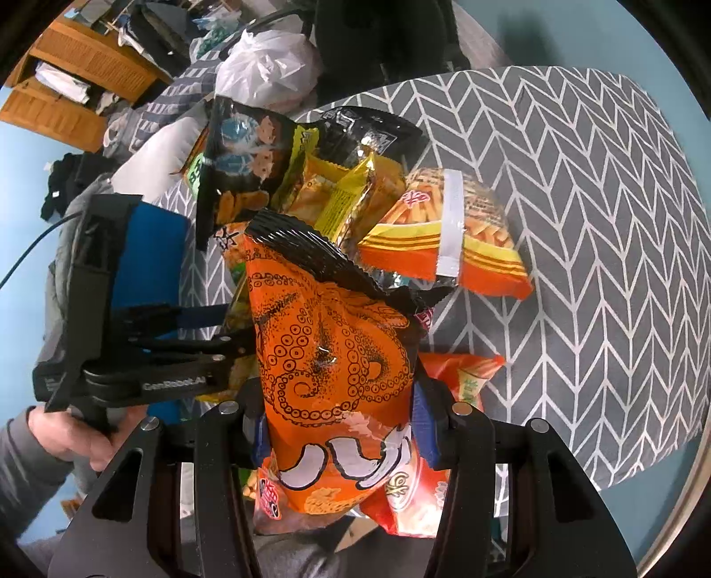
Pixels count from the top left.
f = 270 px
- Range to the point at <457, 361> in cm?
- 17.8 cm.
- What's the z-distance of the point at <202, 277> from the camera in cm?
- 28.8 cm.
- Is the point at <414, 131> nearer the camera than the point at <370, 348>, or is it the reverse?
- The point at <370, 348>.
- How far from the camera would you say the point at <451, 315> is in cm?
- 20.6 cm.
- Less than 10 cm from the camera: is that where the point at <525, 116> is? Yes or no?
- No.
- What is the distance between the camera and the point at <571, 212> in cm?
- 16.9 cm.
